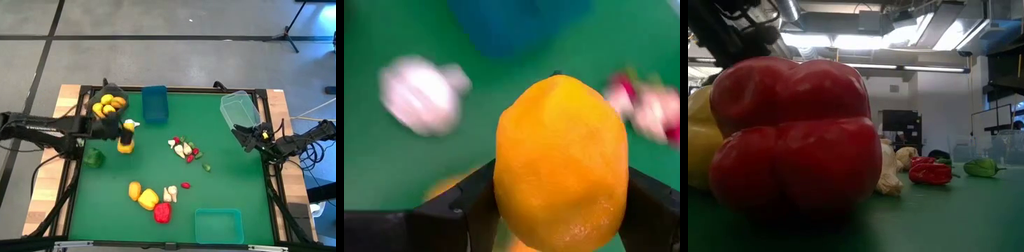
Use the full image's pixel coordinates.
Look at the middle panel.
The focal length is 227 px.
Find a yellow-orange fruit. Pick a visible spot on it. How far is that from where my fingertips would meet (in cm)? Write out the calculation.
Where the fingertips would meet: at (548, 167), depth ~ 11.0 cm
Yellow-orange fruit: at (560, 164), depth ~ 6.9 cm
Forward = object depth - fingertip depth = 6.9 - 11.0 = -4.1 cm
Right of the fingertips ~ 0.0 cm
Down from the fingertips ~ -0.8 cm
Straight-line distance = sqrt(forward**2 + right**2 + down**2) = sqrt((-4.1)**2 + 0.0**2 + (-0.8)**2) = 4.2 cm
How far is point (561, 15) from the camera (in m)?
0.32
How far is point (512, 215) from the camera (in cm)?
7.6
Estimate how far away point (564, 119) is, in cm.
7.2
